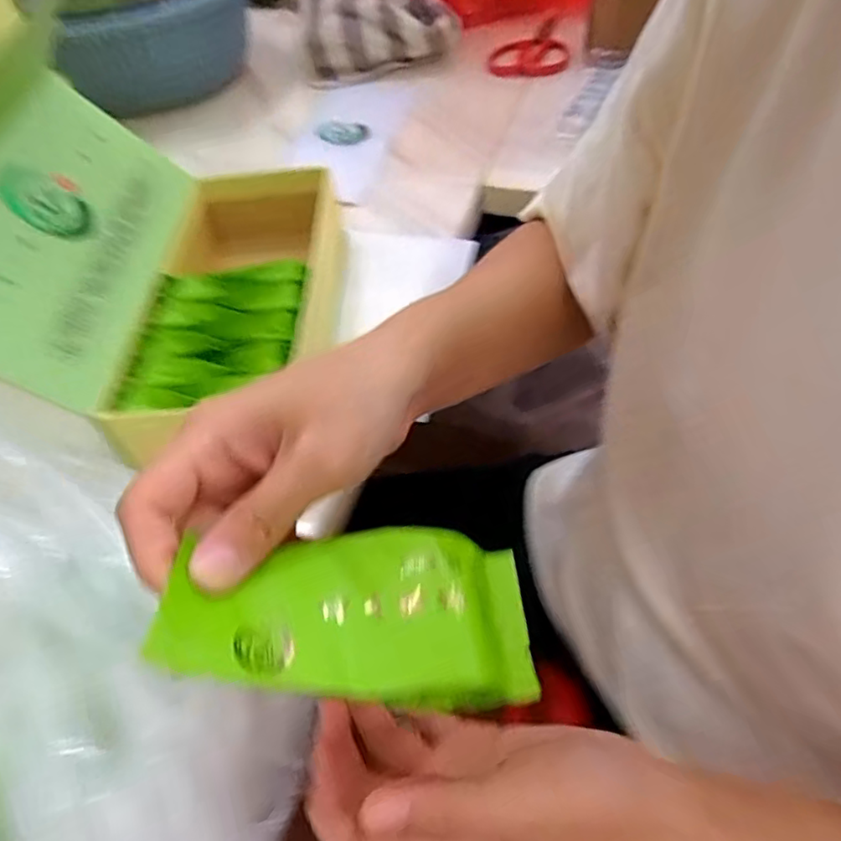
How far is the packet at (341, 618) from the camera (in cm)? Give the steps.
Opposite edges: (141, 646), (530, 644)
Physical size ≈ 12.8 cm
Size in the image = √((530 − 141)² + (646 − 644)²) = 389 px
Focal length ≈ 620 px
Depth = focal length × physical size / size in the image = 620 × 12.8 / 389 = 20.4 cm
